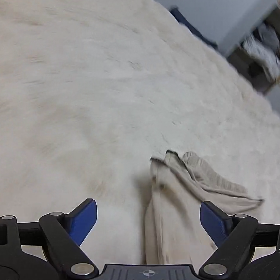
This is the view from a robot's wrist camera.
What's the distance to the spot at (275, 64) from the camera position?
roughly 75.2 inches
What's the distance to the spot at (246, 272) from the camera position?
roughly 2.1 inches
What's the distance to the spot at (73, 268) from the camera position?
roughly 2.3 inches
